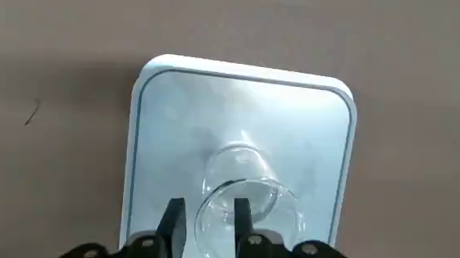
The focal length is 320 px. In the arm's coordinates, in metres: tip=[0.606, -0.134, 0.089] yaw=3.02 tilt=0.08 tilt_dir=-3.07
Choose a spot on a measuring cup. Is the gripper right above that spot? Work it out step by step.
Measuring cup: pixel (218, 224)
Spot straight below the gripper: (209, 179)
Offset right in the image ≈ 0.005 m
Offset up in the image ≈ -0.027 m
Image right, in the arm's axes = (cos(yaw), sin(yaw)) = (cos(3.02), sin(3.02)) = (-0.993, 0.121)
Image up, in the arm's axes = (-sin(yaw), cos(yaw)) = (-0.121, -0.993)
Move = offset right × image right + offset up × image up = 0.005 × (-0.993, 0.121) + (-0.027) × (-0.121, -0.993) = (-0.002, 0.027) m
Target = tip + move = (0.606, -0.134) + (-0.002, 0.027) = (0.604, -0.107) m
Distance to move = √((-0.002)² + 0.027²) = 0.027 m
Lined up (within 0.02 m)? 0.027 ≥ 0.02, so no
